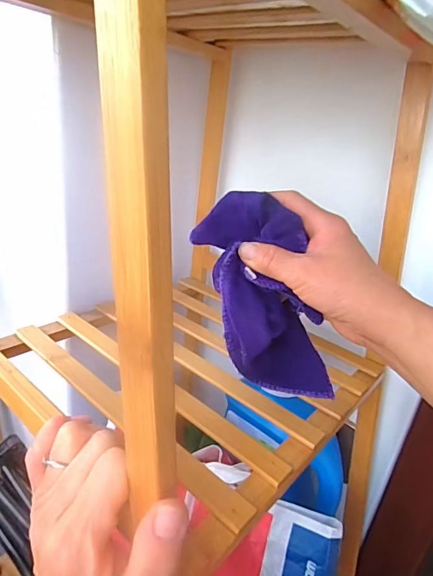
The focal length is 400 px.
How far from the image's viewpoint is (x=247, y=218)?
29.2 cm

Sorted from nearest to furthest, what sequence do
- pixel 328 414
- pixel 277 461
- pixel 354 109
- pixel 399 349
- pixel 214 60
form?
pixel 399 349 → pixel 277 461 → pixel 328 414 → pixel 354 109 → pixel 214 60

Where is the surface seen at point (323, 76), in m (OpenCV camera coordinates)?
(0.111, -0.219, 0.413)

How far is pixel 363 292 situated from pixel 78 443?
0.183m

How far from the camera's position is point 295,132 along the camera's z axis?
0.458 metres

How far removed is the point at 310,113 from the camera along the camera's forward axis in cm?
43.8

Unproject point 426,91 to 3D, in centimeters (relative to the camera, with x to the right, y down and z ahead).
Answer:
(17.8, -16.7, 33.9)

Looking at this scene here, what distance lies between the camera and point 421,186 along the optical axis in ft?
1.279

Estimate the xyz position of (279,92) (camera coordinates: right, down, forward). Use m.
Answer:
(0.072, -0.223, 0.456)

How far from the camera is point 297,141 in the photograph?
1.507ft

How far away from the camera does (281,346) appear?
34.0 centimetres

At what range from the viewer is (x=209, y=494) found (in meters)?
0.250

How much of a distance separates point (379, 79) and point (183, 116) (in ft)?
0.759

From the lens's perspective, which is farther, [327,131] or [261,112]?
[261,112]

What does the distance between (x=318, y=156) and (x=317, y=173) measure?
18 millimetres

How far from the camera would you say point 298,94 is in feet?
1.447

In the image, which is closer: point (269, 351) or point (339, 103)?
point (269, 351)

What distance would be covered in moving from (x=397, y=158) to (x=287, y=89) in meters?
0.159

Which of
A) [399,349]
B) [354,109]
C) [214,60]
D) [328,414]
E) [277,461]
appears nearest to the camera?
[399,349]

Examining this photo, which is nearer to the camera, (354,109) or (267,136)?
(354,109)

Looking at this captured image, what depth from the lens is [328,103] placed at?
41.9cm

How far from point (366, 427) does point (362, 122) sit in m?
0.326

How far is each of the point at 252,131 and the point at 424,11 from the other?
1.009ft
